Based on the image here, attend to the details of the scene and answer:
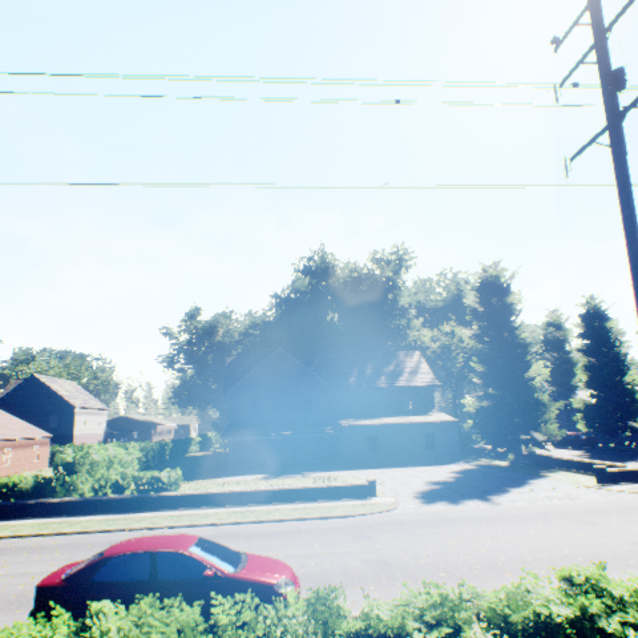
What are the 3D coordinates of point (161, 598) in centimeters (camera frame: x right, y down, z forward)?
(-285, 509, 717)

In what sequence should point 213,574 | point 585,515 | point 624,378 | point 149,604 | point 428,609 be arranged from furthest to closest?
point 624,378
point 585,515
point 213,574
point 149,604
point 428,609

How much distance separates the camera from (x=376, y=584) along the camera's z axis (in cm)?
966

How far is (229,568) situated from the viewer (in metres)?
7.70

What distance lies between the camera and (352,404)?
135 feet

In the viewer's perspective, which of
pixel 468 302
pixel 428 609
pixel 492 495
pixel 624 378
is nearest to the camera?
pixel 428 609

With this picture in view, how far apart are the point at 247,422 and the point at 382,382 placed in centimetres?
1378

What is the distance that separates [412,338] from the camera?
4857 centimetres

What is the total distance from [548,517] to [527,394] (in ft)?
54.8

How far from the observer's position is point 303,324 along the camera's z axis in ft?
193

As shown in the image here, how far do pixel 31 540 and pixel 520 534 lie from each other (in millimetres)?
17280

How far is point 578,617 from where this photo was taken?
4.52m

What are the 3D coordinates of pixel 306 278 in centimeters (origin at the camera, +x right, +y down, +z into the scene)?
(-195, -573, 6485)

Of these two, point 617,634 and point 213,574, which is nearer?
point 617,634

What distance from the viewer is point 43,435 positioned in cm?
4427

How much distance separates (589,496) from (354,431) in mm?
19191

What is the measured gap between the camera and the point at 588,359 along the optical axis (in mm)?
47096

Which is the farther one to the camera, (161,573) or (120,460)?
(120,460)

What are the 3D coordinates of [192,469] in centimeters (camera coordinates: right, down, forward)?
(-1149, 1378, 3701)

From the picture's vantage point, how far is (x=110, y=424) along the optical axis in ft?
224

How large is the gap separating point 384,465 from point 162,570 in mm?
28943

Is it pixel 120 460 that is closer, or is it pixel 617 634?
pixel 617 634

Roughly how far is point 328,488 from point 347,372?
2379cm
